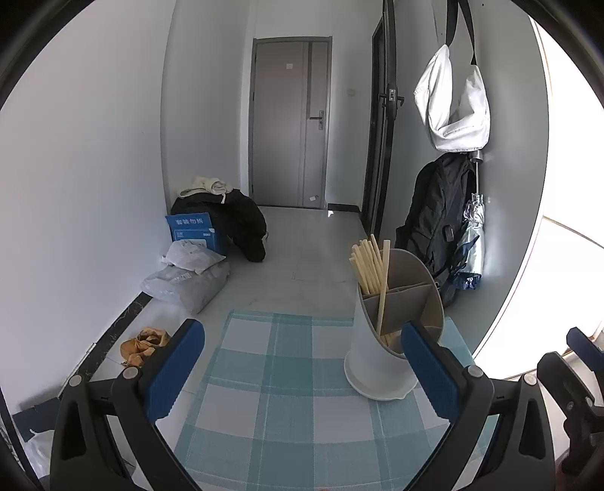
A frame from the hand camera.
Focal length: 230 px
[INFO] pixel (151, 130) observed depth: 86.4 centimeters.
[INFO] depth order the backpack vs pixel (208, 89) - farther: Pixel (208, 89).
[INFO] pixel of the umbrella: (471, 241)
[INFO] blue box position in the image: (191, 228)
